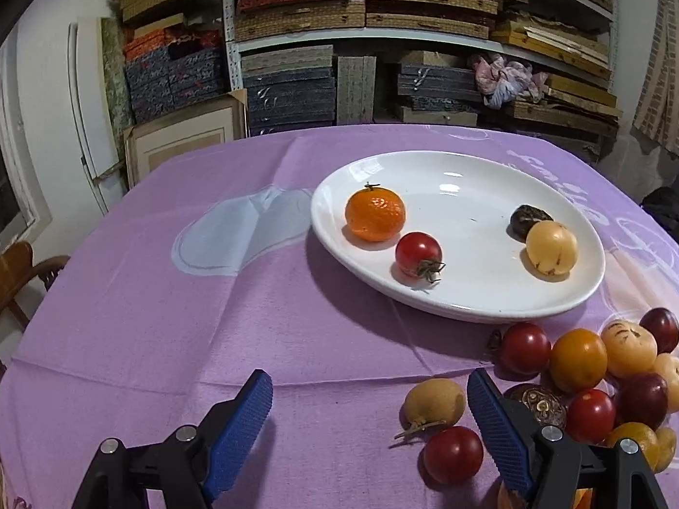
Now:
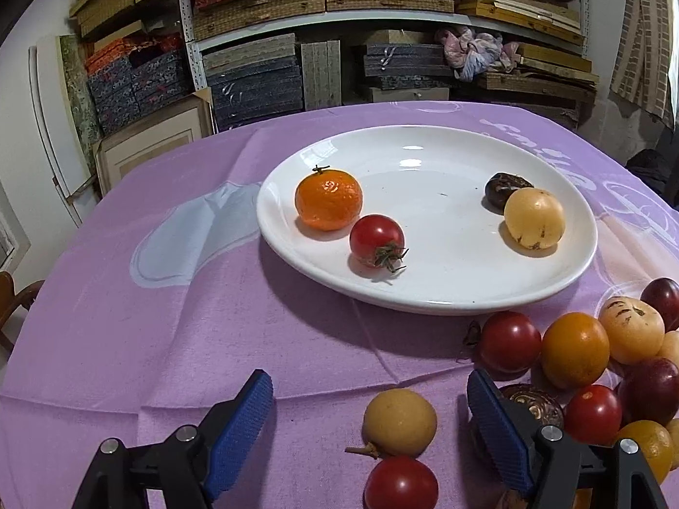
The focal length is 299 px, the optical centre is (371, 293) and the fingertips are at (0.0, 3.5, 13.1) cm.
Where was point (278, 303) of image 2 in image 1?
[325, 300]
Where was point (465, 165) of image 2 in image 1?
[494, 195]
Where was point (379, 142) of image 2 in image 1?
[422, 166]
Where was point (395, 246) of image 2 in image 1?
[435, 260]
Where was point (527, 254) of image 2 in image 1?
[543, 278]
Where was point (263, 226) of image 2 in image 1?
[318, 231]
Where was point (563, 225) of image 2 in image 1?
[576, 255]
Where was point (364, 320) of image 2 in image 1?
[402, 320]
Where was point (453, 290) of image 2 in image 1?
[480, 300]
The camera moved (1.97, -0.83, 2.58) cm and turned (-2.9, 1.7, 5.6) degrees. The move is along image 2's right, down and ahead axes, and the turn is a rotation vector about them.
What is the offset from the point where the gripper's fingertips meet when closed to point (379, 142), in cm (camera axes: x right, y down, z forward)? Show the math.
In image 1: (422, 166)
Lens distortion: too large to triangulate
Depth ≈ 28.5 cm
Right of the camera ≈ 0.8 cm
Down from the camera ≈ -15.8 cm
From the fingertips = (right, down, depth) - fingertips = (0.8, -15.8, 28.5) - (0.0, 3.5, 13.1) = (0.8, -19.3, 15.4) cm
Would closing now pinch that exact spot? no
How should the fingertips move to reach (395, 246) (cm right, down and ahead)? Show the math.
In image 1: (435, 260)
Lens distortion: small
Without the rotation = (435, 260) rotated by (2.9, -1.7, -5.6) degrees = (422, 239)
Shift in x = 422 - 395 = 27 px
Pixels from centre = 422 - 371 = 51 px
Depth = (focal length · move right - pixels from centre · move ahead) / shift = (299 · 1.97 - 51 · 2.58) / 27 = (589.03 - 131.58) / 27 = 457.45 / 27 = 16.9 cm
Right of the camera = (x - centre x) · depth / focal length = (395 - 371) · 16.9 / 299 = 1.4 cm
Down from the camera = (y - centre y) · depth / focal length = (246 - 293) · 16.9 / 299 = -2.7 cm
From the fingertips = (right, down, depth) - fingertips = (1.4, -2.7, 16.9) - (0.0, 3.5, 13.1) = (1.4, -6.2, 3.8) cm
Would closing now pinch that exact spot? no
